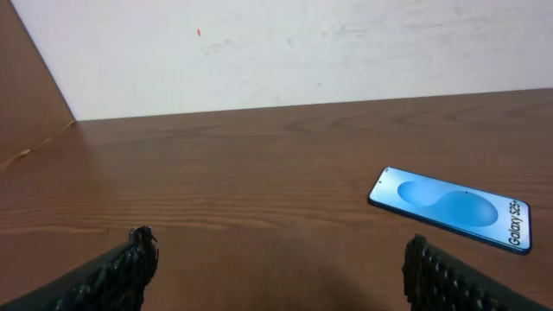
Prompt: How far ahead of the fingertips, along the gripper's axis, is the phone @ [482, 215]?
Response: about 166 millimetres

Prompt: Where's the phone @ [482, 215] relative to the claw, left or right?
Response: right

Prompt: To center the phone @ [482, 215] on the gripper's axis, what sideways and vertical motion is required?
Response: right 216 millimetres, down 114 millimetres

